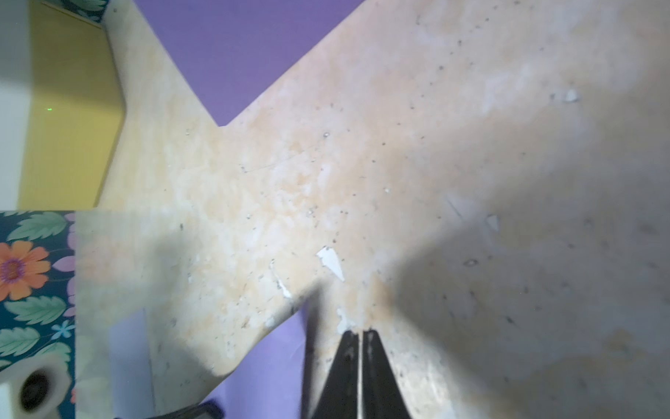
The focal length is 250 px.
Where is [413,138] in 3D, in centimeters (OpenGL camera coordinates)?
(3.5, 2.9, -10.6)

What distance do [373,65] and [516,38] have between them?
0.059m

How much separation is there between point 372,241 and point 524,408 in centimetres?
7.7

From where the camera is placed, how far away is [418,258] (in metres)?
0.104

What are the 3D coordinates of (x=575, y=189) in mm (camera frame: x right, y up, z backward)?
(76, 6, -73)

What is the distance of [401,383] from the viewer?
0.108 metres

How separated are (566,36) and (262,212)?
0.165 meters

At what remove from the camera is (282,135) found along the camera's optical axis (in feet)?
0.520

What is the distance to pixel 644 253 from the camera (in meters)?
0.064

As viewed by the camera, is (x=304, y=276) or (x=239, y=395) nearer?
(x=304, y=276)

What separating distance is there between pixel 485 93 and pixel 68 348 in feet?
2.792

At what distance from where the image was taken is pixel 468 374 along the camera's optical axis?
92 mm

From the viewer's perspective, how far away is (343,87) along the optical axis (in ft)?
0.424

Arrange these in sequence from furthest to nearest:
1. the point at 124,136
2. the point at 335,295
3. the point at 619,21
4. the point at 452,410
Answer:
1. the point at 124,136
2. the point at 335,295
3. the point at 452,410
4. the point at 619,21

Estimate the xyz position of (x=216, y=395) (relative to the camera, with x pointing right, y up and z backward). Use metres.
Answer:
(-0.085, -0.126, -0.190)

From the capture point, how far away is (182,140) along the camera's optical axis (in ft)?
0.809

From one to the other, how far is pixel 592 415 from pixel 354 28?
170 millimetres

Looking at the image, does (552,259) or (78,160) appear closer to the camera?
(552,259)

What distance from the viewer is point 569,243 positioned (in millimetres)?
74

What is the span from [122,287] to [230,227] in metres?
0.264

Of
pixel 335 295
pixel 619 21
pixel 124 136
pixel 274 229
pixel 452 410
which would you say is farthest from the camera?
pixel 124 136

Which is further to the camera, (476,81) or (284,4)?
(284,4)

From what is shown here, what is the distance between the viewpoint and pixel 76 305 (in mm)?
518
